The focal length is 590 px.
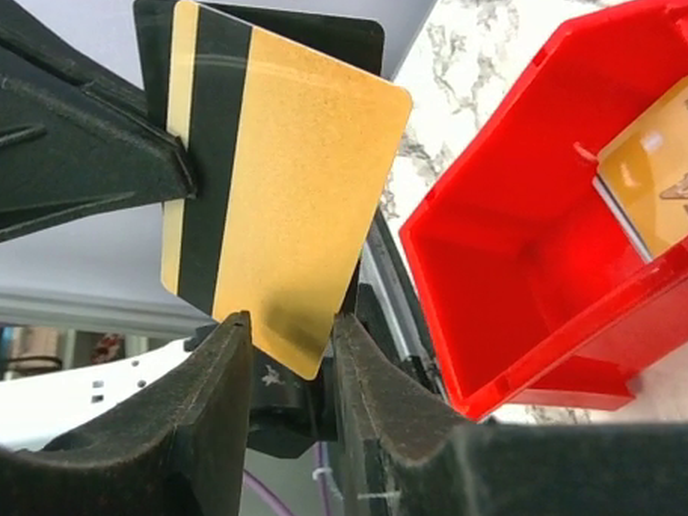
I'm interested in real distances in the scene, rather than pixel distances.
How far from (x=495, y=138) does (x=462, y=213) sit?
5.2cm

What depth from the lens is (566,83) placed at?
0.267 m

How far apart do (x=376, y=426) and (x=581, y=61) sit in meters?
0.232

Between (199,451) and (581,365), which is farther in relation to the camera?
(581,365)

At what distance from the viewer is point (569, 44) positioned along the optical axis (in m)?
0.251

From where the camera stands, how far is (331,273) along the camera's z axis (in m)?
0.141

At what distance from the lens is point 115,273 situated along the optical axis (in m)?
0.685

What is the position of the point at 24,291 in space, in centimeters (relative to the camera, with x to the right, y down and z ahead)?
(-36.8, 3.9, 66.0)

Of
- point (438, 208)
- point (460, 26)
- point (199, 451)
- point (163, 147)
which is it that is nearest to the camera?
point (199, 451)

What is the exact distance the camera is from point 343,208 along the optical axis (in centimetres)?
13.0

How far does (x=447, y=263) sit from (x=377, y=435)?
10.25 inches

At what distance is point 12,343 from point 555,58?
2.419 m

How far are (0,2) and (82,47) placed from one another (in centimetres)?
39.4

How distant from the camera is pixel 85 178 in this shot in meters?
0.142

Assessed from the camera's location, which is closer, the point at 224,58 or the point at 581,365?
the point at 224,58

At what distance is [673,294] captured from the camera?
22.1 centimetres

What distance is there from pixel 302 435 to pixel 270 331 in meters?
0.254

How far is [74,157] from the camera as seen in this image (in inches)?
5.45

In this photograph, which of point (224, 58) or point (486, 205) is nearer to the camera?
point (224, 58)

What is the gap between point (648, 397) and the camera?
280mm

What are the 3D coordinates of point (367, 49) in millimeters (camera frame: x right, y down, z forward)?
(5, -43, 121)

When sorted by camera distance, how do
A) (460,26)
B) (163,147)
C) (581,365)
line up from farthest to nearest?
(460,26)
(581,365)
(163,147)

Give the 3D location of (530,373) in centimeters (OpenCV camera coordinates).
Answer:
(7.4, 4.6, 23.9)
